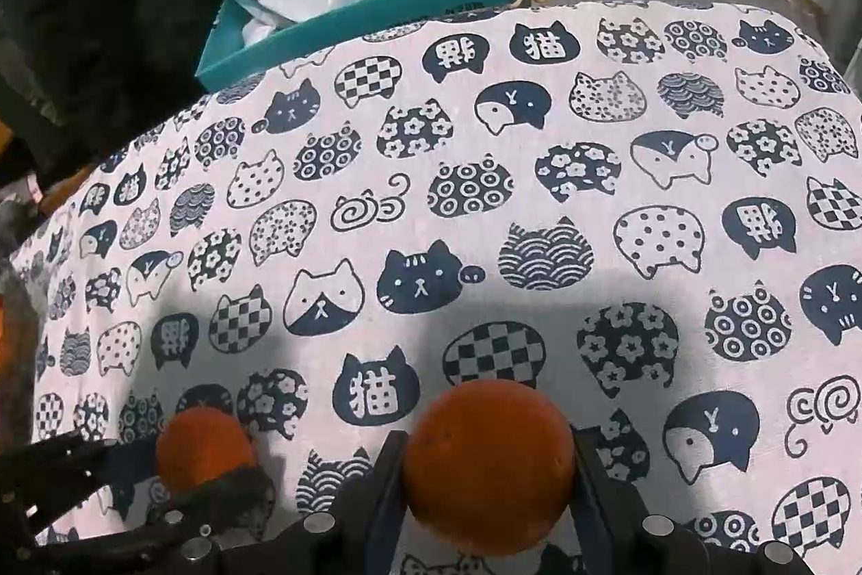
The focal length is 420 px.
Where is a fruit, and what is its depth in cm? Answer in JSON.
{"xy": [488, 460], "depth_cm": 8.9}
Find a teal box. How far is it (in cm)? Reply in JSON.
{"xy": [226, 61], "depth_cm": 28.6}
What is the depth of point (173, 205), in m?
0.210
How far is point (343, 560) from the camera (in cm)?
6.8
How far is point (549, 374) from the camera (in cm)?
16.0
